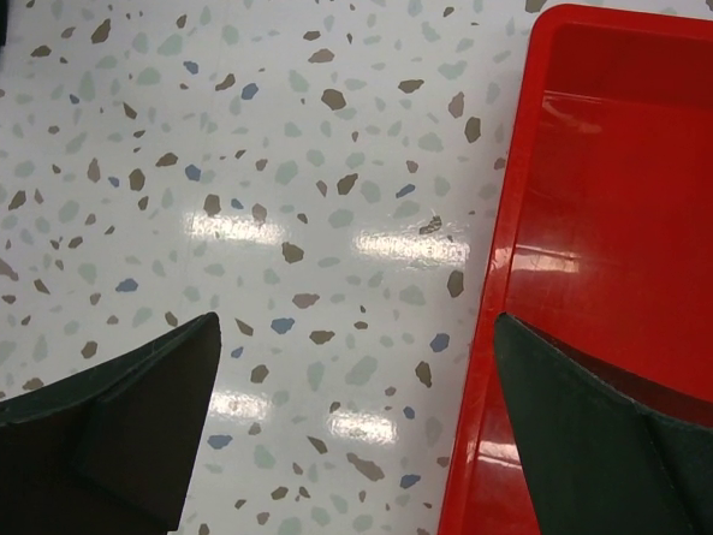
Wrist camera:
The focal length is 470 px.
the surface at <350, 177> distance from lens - 0.370 m.
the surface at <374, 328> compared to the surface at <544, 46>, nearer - The surface at <544, 46>.
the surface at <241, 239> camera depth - 0.377 m.
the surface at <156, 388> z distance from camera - 0.103 m.
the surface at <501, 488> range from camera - 0.335 m.
